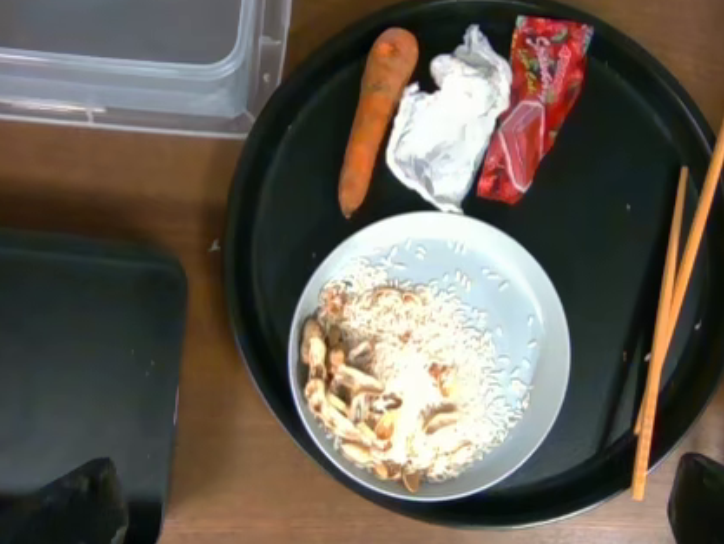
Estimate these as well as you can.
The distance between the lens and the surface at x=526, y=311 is 38.3 centimetres.
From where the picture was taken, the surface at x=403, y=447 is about 36.1 centimetres away.
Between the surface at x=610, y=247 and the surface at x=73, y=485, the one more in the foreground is the surface at x=73, y=485.
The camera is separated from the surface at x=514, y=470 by 38.3 centimetres.
